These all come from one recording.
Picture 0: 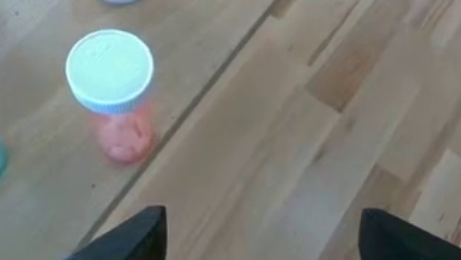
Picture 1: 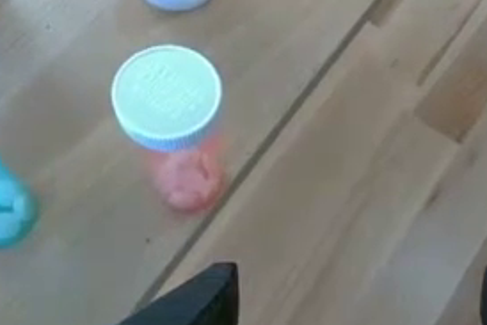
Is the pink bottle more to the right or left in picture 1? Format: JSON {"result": "left"}
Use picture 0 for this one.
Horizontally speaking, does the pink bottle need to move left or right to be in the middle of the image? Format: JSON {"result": "right"}
